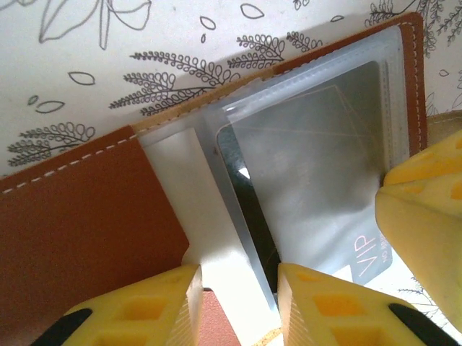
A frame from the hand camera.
In the image, to point at the dark card at (254, 216), up or down for the end effector?

Up

In image space from the wrist cam, does the gripper go up or down toward the brown cover at (79, 216)?

Up

What's the approach distance from the fingertips to the dark card at (254, 216)?

9 millimetres

Would the pale grey credit card at (325, 166) remain out ahead of the end effector after it moves 30 millimetres forward? Return a boolean.

False

What left/right and up/down correction puts the pale grey credit card at (325, 166) dead ahead of the jaws?

Right: 30 millimetres, up: 32 millimetres

